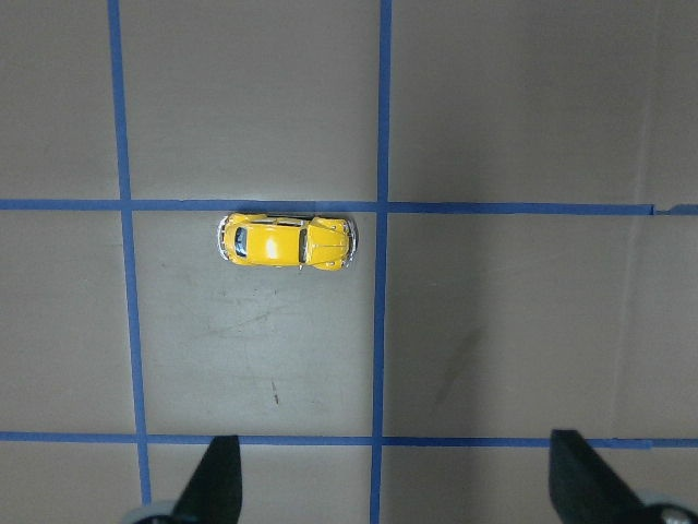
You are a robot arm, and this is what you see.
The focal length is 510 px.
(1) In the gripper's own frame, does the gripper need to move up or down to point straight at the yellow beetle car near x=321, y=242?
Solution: Move up.
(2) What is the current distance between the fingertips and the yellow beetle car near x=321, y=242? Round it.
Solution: 0.30m, roughly.
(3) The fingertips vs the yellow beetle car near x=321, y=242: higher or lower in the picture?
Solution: The fingertips are lower in the picture.
